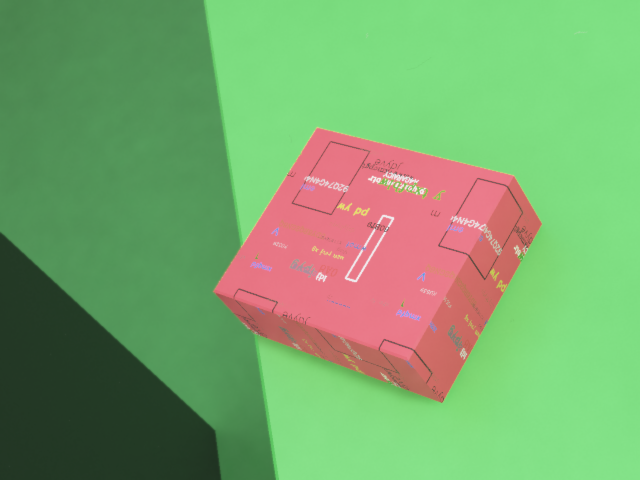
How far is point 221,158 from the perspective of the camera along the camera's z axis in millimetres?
1729

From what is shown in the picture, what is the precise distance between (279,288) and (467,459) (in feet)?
0.311

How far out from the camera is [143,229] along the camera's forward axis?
1.720m

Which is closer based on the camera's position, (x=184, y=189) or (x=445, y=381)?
(x=445, y=381)

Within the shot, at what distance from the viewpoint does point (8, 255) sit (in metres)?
1.234

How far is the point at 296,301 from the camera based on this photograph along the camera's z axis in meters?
0.541

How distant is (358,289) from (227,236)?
3.707ft

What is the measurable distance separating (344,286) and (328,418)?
5.1 cm

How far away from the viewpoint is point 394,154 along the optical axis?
1.835 feet

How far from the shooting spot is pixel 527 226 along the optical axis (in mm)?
545

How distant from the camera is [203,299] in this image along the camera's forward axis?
1.618 meters

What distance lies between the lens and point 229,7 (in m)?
0.704

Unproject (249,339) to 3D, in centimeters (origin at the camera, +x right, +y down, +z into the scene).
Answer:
(-7.4, 10.5, 155.8)

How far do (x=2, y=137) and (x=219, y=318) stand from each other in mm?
506

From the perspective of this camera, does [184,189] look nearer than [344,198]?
No

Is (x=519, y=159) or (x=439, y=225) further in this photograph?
(x=519, y=159)

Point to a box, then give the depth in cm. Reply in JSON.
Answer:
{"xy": [381, 260], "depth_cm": 53.4}

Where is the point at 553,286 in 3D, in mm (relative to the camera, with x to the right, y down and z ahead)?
(84, 17, 536)
